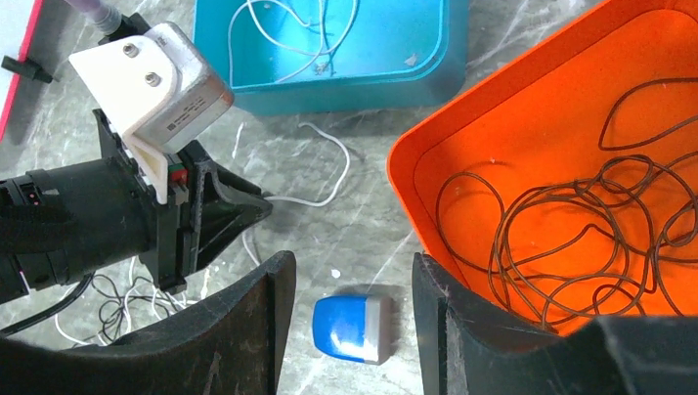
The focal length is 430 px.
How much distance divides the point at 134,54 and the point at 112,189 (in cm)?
7.9

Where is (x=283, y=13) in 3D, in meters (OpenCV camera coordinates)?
(-0.053, -0.149, 0.349)

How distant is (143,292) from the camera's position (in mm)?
395

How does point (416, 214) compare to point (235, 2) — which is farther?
point (235, 2)

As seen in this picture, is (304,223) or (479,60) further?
(304,223)

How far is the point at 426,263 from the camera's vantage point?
12.5 centimetres

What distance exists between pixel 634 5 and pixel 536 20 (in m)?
0.059

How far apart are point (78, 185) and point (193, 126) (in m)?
0.074

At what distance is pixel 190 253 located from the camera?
0.260 m

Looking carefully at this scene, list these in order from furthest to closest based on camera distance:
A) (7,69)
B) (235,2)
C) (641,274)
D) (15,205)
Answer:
1. (7,69)
2. (235,2)
3. (641,274)
4. (15,205)

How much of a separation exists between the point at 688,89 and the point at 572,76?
0.197 feet

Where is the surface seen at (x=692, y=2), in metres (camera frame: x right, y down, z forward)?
(0.182, -0.103, 0.216)

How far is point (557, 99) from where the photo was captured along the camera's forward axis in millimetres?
252

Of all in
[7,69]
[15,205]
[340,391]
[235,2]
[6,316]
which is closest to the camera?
[15,205]

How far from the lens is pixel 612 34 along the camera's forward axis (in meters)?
0.242

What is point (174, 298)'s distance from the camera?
0.377 metres

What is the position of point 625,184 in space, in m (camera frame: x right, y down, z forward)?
(0.157, -0.008, 0.232)

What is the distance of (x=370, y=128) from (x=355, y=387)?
18.6 cm

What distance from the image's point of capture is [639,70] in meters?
0.235

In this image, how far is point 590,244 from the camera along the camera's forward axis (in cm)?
23.7

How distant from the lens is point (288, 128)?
33.9cm

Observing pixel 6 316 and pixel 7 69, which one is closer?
pixel 7 69

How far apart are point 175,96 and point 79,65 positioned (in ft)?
0.137
